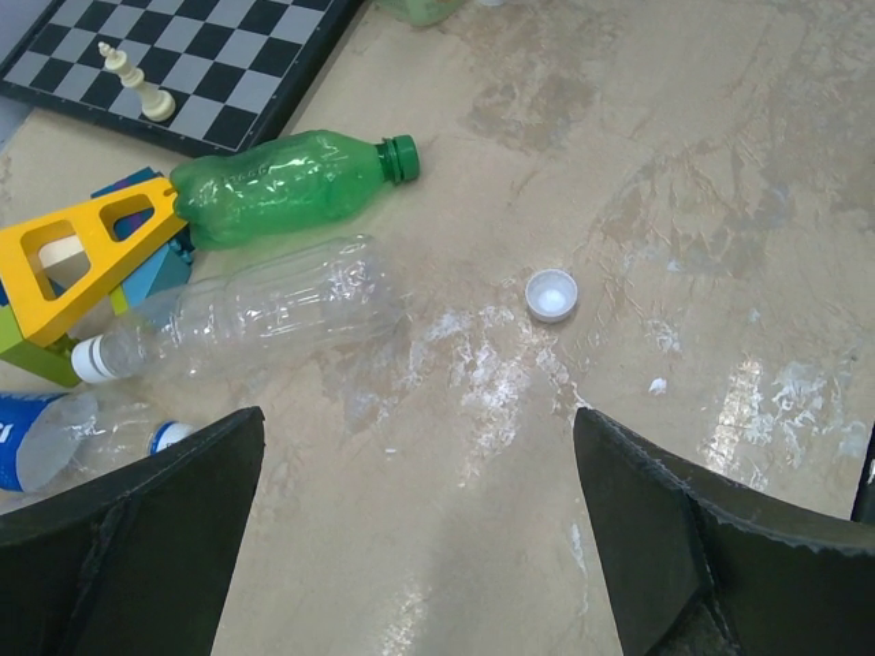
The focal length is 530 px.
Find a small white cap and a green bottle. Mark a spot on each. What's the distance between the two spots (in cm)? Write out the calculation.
Small white cap: pixel (551, 290), depth: about 32.7 cm
Green bottle: pixel (315, 178), depth: about 34.3 cm
Difference in the image plane: about 16.6 cm
Depth difference = 34.3 - 32.7 = 1.6 cm
Distance = sqrt(difference in the image plane^2 + depth difference^2) = sqrt(16.6^2 + 1.6^2) = 16.7 cm
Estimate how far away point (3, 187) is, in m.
0.464
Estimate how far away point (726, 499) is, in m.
0.084
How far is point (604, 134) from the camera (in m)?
0.368
